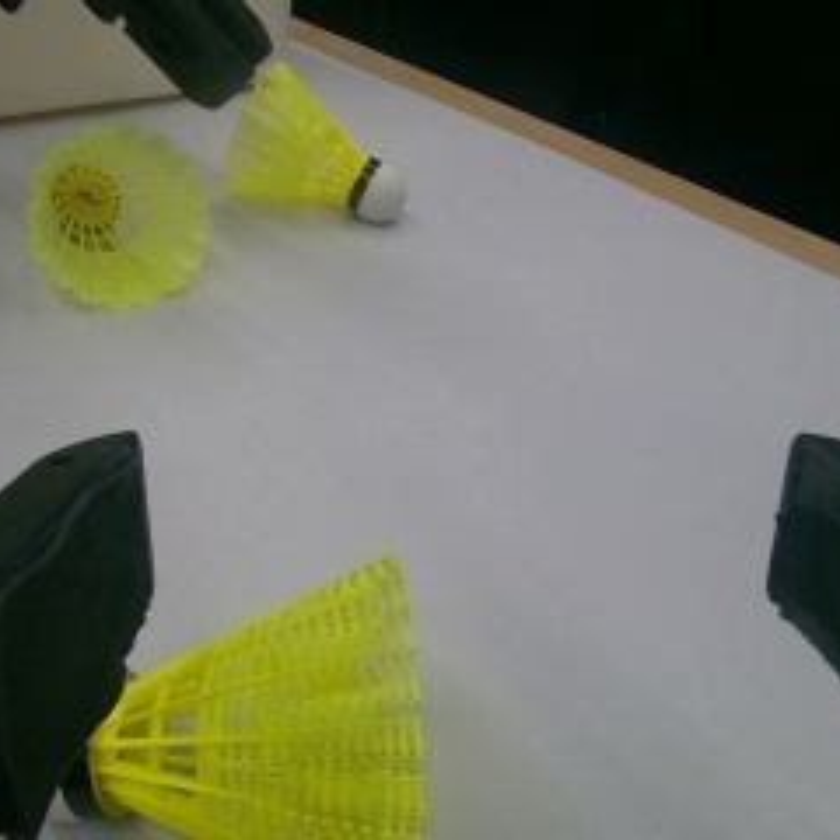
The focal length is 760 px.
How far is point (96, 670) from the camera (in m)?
0.078
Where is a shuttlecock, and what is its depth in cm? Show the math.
Position in the image: (120, 215)
Edges: (29, 217), (208, 217)
Apparent size = 208 − 29 = 179 px
Actual size ≈ 6.3 cm
Depth = focal length × actual size ÷ apparent size = 760 × 6.3 ÷ 179 = 26.7 cm
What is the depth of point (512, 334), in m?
0.305
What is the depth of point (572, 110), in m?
1.513
